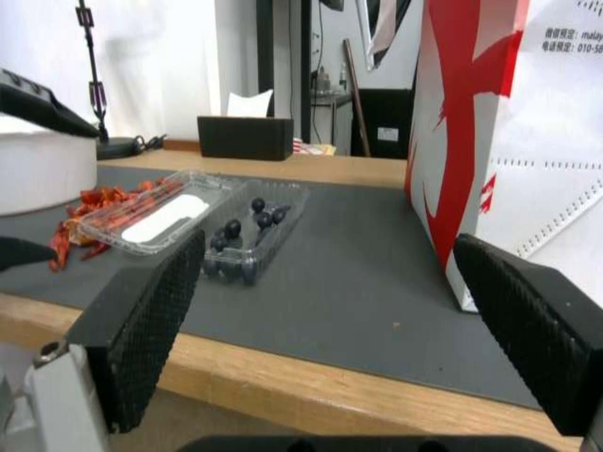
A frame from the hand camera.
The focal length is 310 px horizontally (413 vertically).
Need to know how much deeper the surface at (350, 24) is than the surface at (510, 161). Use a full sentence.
The surface at (350, 24) is more remote from the camera than the surface at (510, 161) by 227.8 centimetres.

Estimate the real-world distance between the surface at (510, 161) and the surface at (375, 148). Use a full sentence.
Taking depth into account, the surface at (510, 161) and the surface at (375, 148) are 255.3 centimetres apart.

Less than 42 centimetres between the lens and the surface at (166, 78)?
Nope

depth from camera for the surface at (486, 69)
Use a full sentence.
The z-distance from the camera to the surface at (486, 69) is 22.4 centimetres.

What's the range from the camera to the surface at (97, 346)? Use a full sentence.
The camera is separated from the surface at (97, 346) by 6.7 centimetres.

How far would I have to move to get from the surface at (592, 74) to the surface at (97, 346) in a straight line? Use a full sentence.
distance from the surface at (592, 74) to the surface at (97, 346) is roughly 29.5 centimetres

